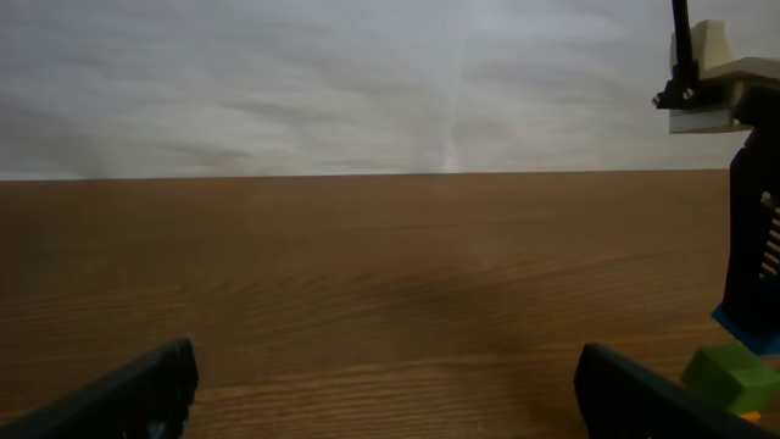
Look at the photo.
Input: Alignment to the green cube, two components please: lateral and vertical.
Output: right by 7.6 inches, then down by 4.2 inches
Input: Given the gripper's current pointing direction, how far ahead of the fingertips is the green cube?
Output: 4.0 inches
